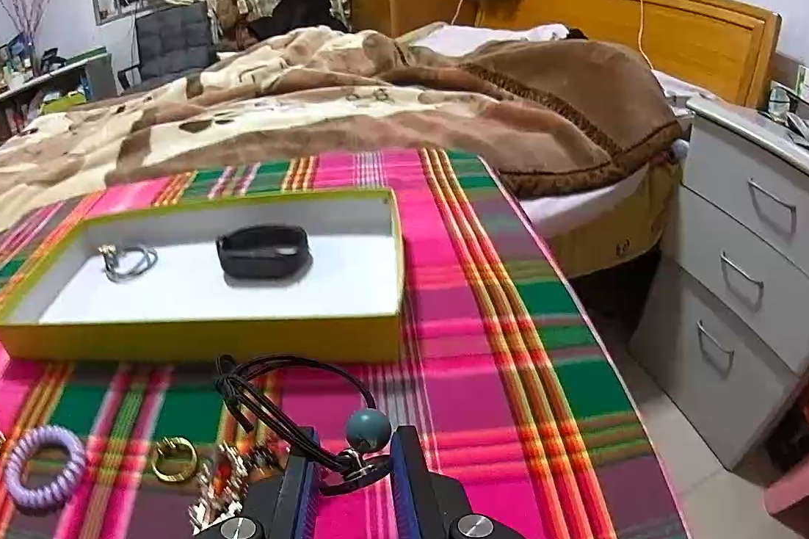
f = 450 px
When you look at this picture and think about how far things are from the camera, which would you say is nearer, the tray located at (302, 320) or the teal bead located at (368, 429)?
The teal bead.

